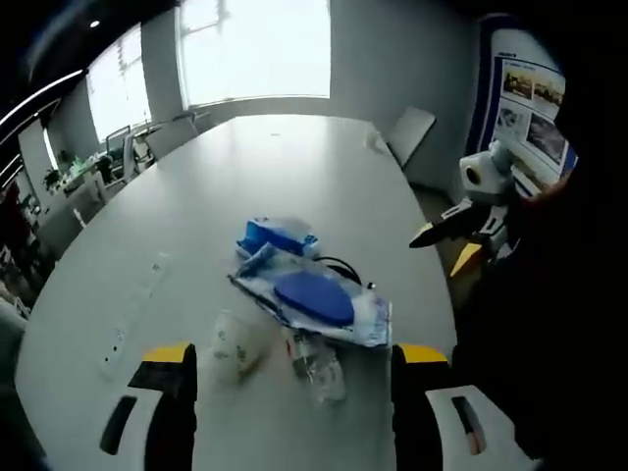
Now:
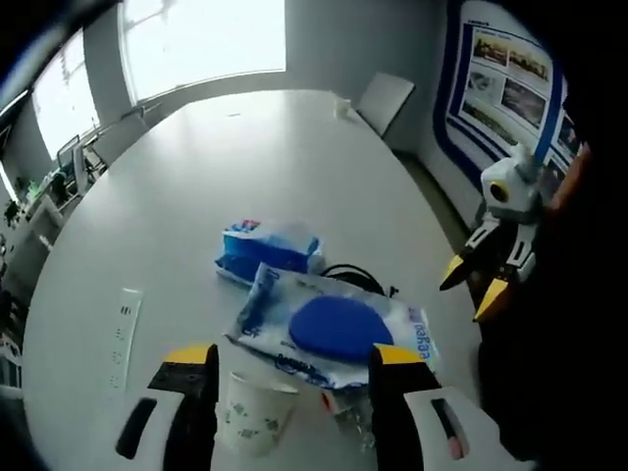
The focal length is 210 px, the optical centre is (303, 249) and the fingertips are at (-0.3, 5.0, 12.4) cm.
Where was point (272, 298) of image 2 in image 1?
[267, 265]
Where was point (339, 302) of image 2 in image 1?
[317, 279]
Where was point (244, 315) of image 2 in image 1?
[245, 267]
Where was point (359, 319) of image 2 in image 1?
[331, 294]
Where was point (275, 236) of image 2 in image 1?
[283, 229]
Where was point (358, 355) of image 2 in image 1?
[321, 314]
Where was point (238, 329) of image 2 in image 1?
[238, 273]
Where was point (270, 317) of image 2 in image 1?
[262, 274]
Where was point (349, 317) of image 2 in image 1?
[323, 290]
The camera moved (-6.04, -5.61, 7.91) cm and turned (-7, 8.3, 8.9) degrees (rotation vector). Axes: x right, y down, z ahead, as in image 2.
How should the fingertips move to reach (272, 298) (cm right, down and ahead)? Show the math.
Match in image 1: (267, 265)
Lens distortion: small
Without the rotation = (267, 265) rotated by (7, -8.3, -8.9) degrees = (236, 247)
Shift in y = 247 - 298 = -51 px
Pixels from centre = 247 - 249 = -2 px
Depth = (focal length * move down - pixels from centre * move ahead) / shift = (210 * (-5.61) - (-2) * 7.91) / (-51) = (-1178.1 - (-15.82)) / (-51) = -1162.28 / (-51) = 22.8 cm
Right of the camera ~ -3.5 cm
Down from the camera ~ 5.5 cm
From the fingertips = (right, down, depth) - fingertips = (-3.5, 5.5, 22.8) - (-0.3, 5.0, 12.4) = (-3.2, 0.5, 10.4) cm
Between the fingers? no
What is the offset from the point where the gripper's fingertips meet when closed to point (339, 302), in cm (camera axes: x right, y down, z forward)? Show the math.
Match in image 1: (317, 279)
Lens distortion: small
Without the rotation = (317, 279) rotated by (7, -8.3, -8.9) degrees = (289, 253)
Shift in x = 289 - 339 = -50 px
Pixels from centre = 289 - 303 = -14 px
Depth = (focal length * move right - pixels from centre * move ahead) / shift = (210 * (-6.04) - (-14) * 7.91) / (-50) = (-1268.4 - (-110.74)) / (-50) = -1157.66 / (-50) = 23.2 cm
Right of the camera ~ 4.1 cm
Down from the camera ~ 6.1 cm
From the fingertips = (right, down, depth) - fingertips = (4.1, 6.1, 23.2) - (-0.3, 5.0, 12.4) = (4.4, 1.1, 10.8) cm
Between the fingers? no
